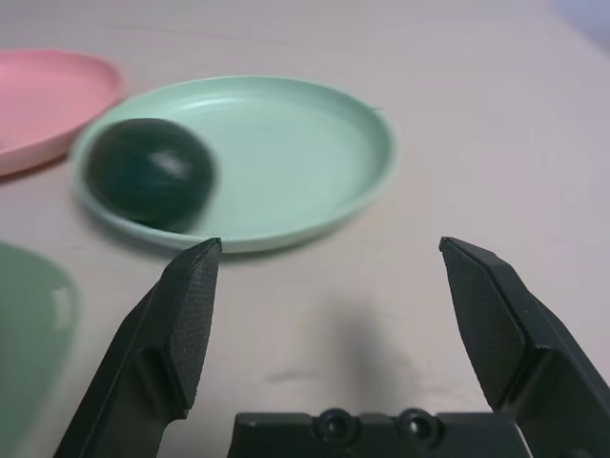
Width-wise, the avocado comes in at 5.5 centimetres.
